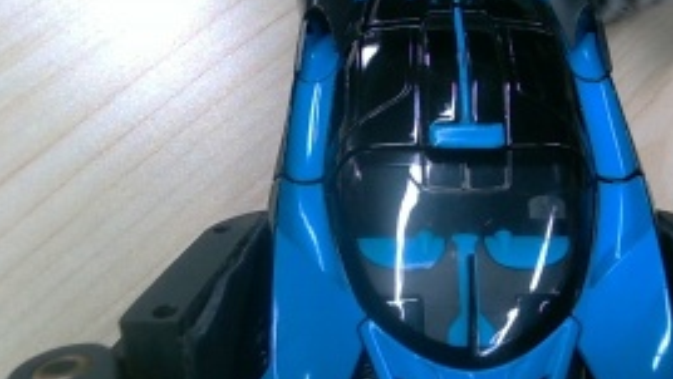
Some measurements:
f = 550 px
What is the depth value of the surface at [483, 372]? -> It's roughly 6.6 cm from the lens.
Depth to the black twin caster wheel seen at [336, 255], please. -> I don't see a black twin caster wheel.
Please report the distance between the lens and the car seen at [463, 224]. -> Around 7.3 cm.
